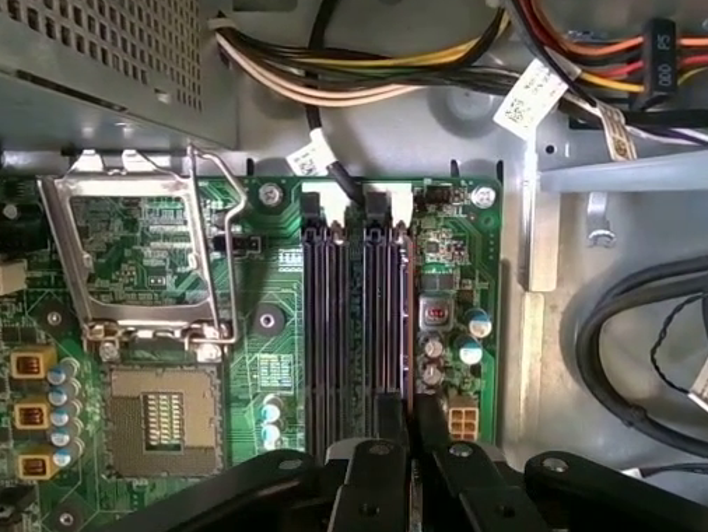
Q: Find the depth of pixel 207,189.
[A] 514 mm
[B] 307 mm
[C] 862 mm
[D] 183 mm
A: D
Q: How far is pixel 553,410 from me, looking through this camera?
[A] 210 mm
[B] 297 mm
[C] 419 mm
[D] 592 mm
A: A
Q: Given 250 mm, is pixel 27,172 nearer the camera than that?
[A] Yes
[B] No
A: A
Q: the depth at pixel 647,192?
[A] 197 mm
[B] 363 mm
[C] 107 mm
[D] 58 mm
A: A
Q: For this image, determine the depth of pixel 405,45.
[A] 414 mm
[B] 908 mm
[C] 188 mm
A: C
Q: Along the viewing direction, how far away is pixel 361,163?
[A] 194 mm
[B] 785 mm
[C] 309 mm
[D] 493 mm
A: A
